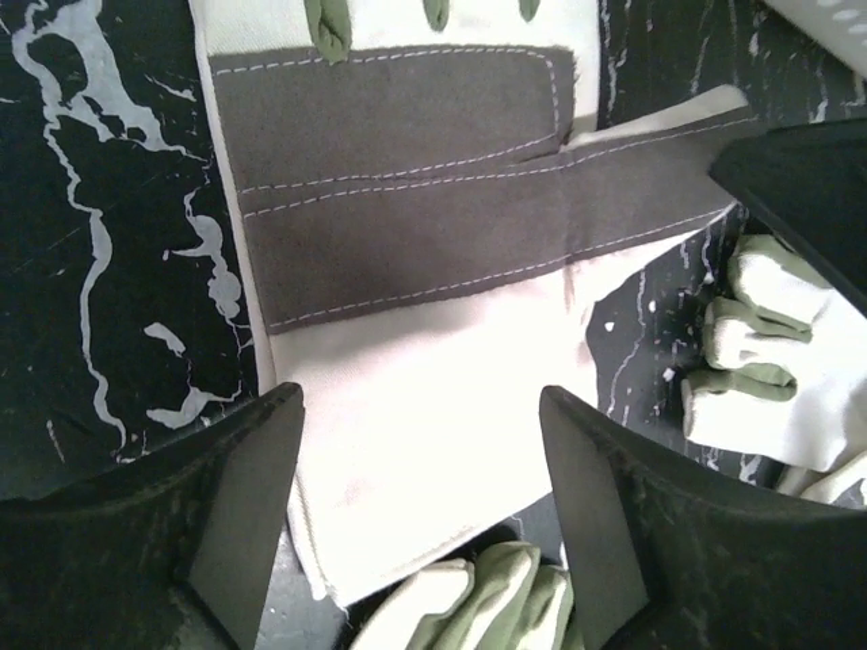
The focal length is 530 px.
1. Pulling the glove at (780, 396) toward the side edge of the photo it's farthest from: left or right?
left
2. If the hand sits mid-frame, which side of it, right or left, has less room to spare because of the glove at (780, 396)?
right
3. Relative to the white perforated plastic basket at (822, 26), is the camera's pointing error a rightward one?
no
